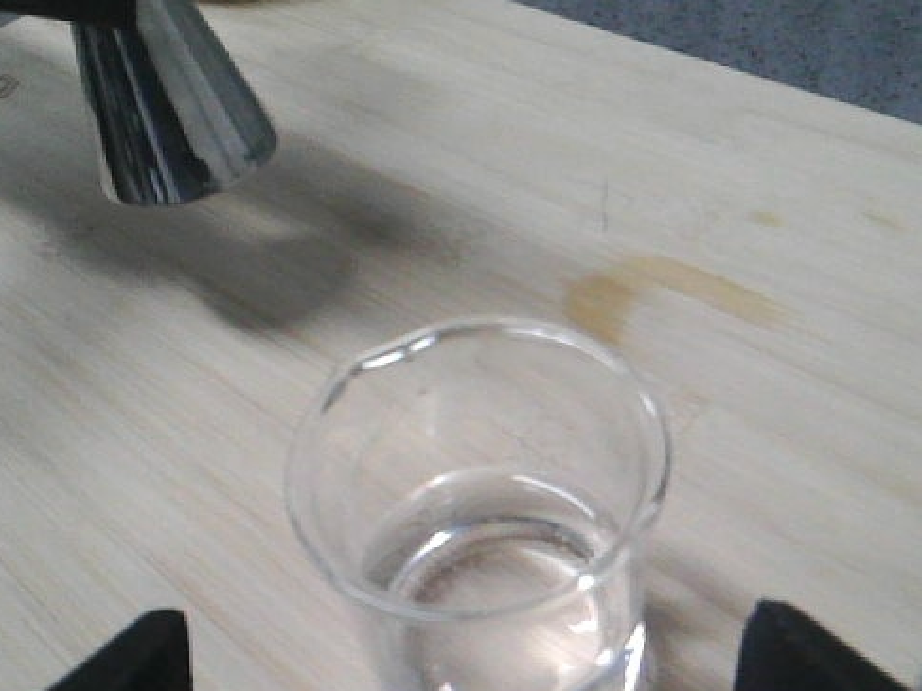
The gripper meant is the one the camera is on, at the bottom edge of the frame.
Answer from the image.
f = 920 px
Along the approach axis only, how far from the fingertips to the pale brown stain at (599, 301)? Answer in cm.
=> 11.8 cm
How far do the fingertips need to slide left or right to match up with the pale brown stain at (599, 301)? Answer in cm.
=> right 3.0 cm
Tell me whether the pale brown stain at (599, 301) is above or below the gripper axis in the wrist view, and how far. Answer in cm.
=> up 2.0 cm
